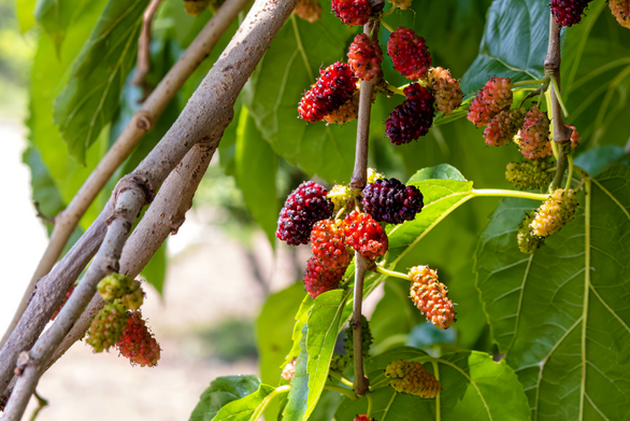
Operator: What distance is the point at column 563, row 240 from the camera at (centimeters)? Answer in a sentence.
Robot: The point at column 563, row 240 sits about 40.8 cm away.
Operator: Of the point at column 597, row 130 and the green leaf near column 589, row 330, which has the smaller depth? Reply in plain English.
Robot: The green leaf near column 589, row 330, by the look of it.
Operator: does the unripe green mulberry near column 413, row 379 exceed 76 cm in distance from the camera
Robot: no
Operator: How far is the point at column 464, row 332 from me, looking through this camera (centimeters)? Tell me briefly.
Robot: Roughly 55.7 cm.
